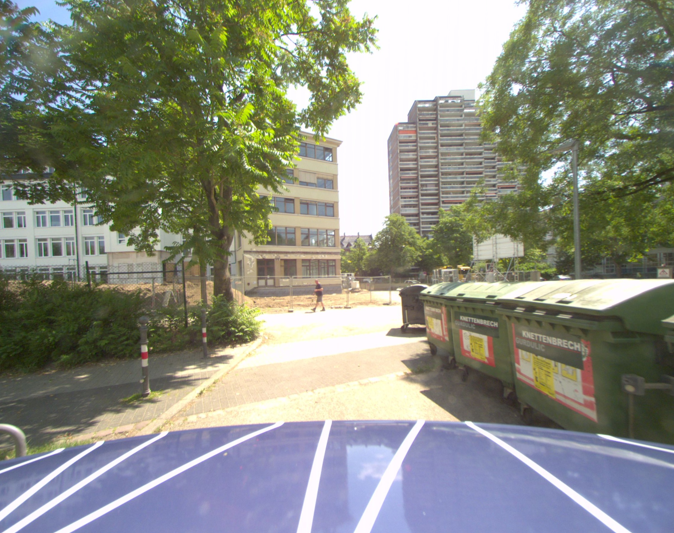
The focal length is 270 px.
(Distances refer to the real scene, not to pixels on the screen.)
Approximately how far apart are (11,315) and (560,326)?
8.99 m

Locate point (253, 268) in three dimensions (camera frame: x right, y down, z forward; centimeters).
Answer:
(-1016, 33, 3281)

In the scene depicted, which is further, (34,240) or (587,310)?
(34,240)

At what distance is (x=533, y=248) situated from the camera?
13.5 meters

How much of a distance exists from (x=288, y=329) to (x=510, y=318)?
27.5ft

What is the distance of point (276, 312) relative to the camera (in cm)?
1536

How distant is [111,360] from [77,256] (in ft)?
149

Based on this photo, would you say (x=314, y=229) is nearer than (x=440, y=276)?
No

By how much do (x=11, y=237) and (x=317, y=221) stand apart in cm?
4323

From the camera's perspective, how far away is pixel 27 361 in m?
4.75

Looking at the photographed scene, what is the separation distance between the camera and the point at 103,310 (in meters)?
5.85

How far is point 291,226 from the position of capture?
117ft

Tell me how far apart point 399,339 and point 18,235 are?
2189 inches

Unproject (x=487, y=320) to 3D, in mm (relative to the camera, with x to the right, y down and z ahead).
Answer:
(1793, 650, 3280)

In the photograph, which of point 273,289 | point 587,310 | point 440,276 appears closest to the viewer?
point 587,310

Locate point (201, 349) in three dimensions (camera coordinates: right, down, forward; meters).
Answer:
(-3.26, 1.99, 6.34)

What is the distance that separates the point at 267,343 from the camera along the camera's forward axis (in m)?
7.43

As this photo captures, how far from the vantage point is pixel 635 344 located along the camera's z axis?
1.68m

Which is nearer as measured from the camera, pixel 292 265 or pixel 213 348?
pixel 213 348

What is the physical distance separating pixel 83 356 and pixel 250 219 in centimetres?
418

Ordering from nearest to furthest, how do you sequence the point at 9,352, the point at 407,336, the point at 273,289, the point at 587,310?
1. the point at 587,310
2. the point at 9,352
3. the point at 407,336
4. the point at 273,289

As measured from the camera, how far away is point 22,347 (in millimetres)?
4876

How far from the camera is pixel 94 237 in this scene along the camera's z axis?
3772cm
